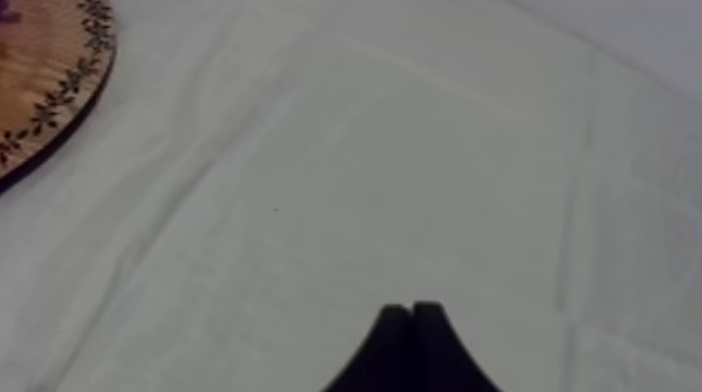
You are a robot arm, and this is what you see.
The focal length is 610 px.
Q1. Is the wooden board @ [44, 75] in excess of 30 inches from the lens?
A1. no

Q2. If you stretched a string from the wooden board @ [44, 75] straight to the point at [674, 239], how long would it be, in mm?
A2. 482 millimetres

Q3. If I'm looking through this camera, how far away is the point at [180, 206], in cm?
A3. 34.3 centimetres

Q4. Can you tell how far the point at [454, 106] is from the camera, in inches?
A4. 17.8 inches

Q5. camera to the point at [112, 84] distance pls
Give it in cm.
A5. 41.2 centimetres

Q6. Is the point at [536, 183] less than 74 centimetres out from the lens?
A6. yes

